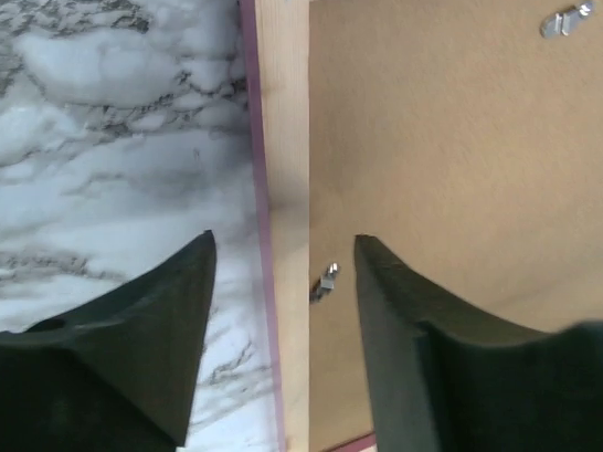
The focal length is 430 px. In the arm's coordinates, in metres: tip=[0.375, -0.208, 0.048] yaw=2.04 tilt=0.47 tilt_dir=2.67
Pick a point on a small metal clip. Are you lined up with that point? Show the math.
Small metal clip: pixel (561, 23)
Spot straight below the gripper: (280, 230)
Error right in the image ≈ 0.115 m
Error up in the image ≈ 0.059 m
Image right, in the arm's axes = (cos(yaw), sin(yaw)) = (cos(2.04), sin(2.04)) = (-0.452, 0.892)
Image up, in the arm's axes = (-sin(yaw), cos(yaw)) = (-0.892, -0.452)
Move = error right × image right + error up × image up = 0.115 × (-0.452, 0.892) + 0.059 × (-0.892, -0.452) = (-0.105, 0.076) m
Target = tip + move = (0.375, -0.208) + (-0.105, 0.076) = (0.270, -0.132) m
Length of the move = √((-0.105)² + 0.076²) = 0.130 m
Lined up (within 0.02 m)? 0.130 ≥ 0.02, so no
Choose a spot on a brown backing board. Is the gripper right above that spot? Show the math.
Brown backing board: pixel (479, 143)
Spot straight below the gripper: (280, 230)
Error right in the image ≈ 0.092 m
Error up in the image ≈ 0.013 m
Image right, in the arm's axes = (cos(yaw), sin(yaw)) = (cos(2.04), sin(2.04)) = (-0.452, 0.892)
Image up, in the arm's axes = (-sin(yaw), cos(yaw)) = (-0.892, -0.452)
Move = error right × image right + error up × image up = 0.092 × (-0.452, 0.892) + 0.013 × (-0.892, -0.452) = (-0.053, 0.076) m
Target = tip + move = (0.375, -0.208) + (-0.053, 0.076) = (0.322, -0.132) m
Length of the move = √((-0.053)² + 0.076²) = 0.093 m
Lined up (within 0.02 m)? 0.093 ≥ 0.02, so no
